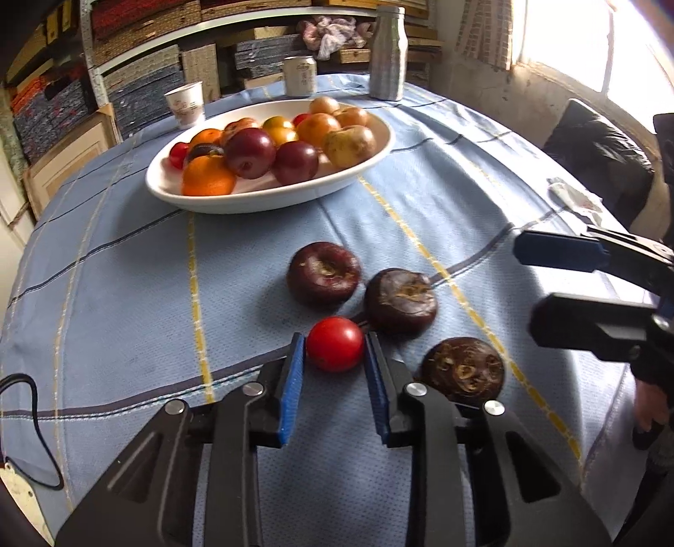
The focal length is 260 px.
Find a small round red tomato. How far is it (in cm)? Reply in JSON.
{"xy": [335, 344], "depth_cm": 10.9}
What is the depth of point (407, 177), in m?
0.232
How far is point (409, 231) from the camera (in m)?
0.185
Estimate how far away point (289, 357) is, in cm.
9.9
